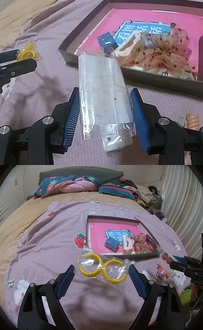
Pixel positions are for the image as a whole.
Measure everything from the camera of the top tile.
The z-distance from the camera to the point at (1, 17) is 852mm.
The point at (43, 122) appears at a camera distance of 78mm.
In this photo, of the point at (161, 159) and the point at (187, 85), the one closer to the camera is the point at (161, 159).
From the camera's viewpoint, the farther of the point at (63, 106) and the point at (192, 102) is the point at (192, 102).
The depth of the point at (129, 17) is 351mm.
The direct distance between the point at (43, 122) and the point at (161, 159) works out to 63mm.
